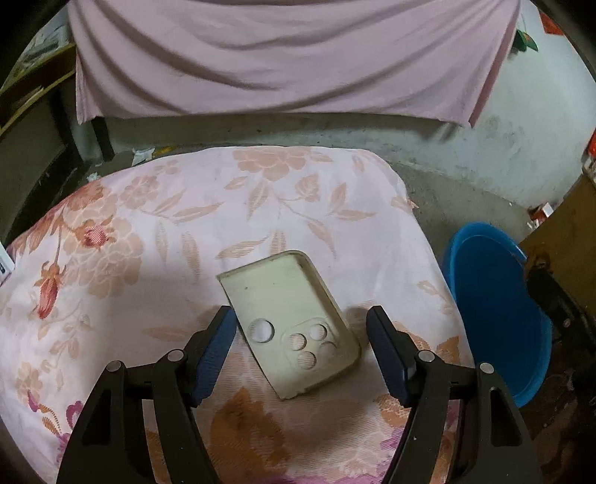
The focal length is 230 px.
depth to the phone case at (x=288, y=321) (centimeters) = 11.5
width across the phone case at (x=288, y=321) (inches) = 2.0
